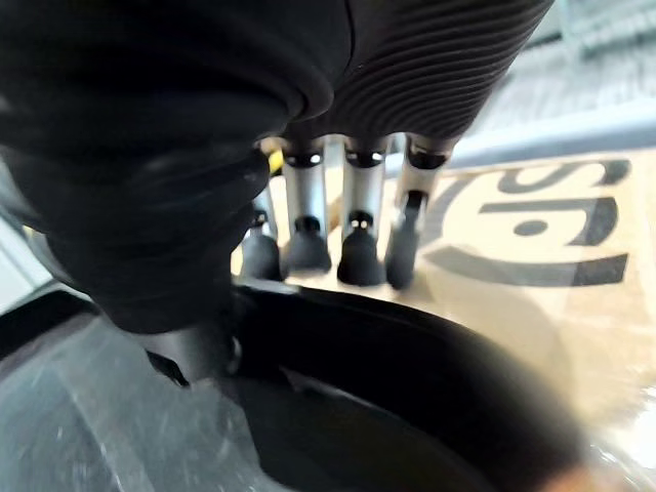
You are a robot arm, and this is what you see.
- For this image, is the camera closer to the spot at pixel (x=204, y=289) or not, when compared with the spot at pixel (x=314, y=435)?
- Yes
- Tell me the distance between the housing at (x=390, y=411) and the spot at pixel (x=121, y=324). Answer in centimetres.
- 6.5 cm
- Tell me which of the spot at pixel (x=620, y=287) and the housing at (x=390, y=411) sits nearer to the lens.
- The housing at (x=390, y=411)
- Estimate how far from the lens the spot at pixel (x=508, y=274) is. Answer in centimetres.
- 14.3 cm
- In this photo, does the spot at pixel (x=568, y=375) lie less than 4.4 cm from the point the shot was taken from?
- No
